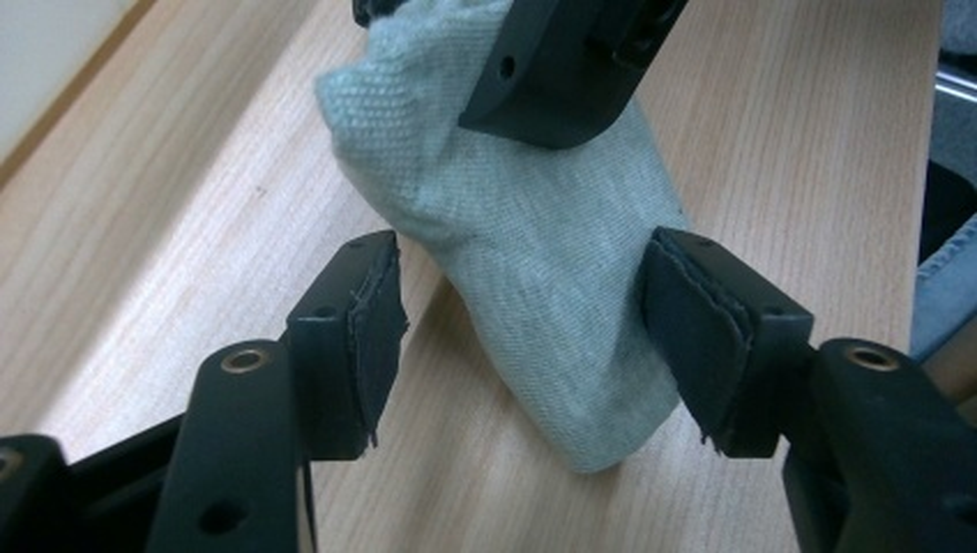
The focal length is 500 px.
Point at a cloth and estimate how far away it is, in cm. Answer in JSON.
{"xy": [531, 220], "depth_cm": 9.2}
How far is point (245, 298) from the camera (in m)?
0.116
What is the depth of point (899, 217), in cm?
12.8
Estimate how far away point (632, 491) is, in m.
0.104
